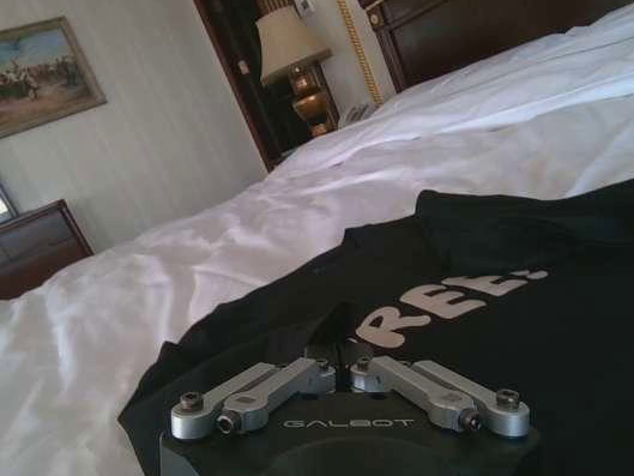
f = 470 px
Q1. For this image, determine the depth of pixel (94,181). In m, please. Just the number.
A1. 3.30

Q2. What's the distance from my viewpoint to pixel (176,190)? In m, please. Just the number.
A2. 3.61

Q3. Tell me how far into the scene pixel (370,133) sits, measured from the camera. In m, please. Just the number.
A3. 1.24

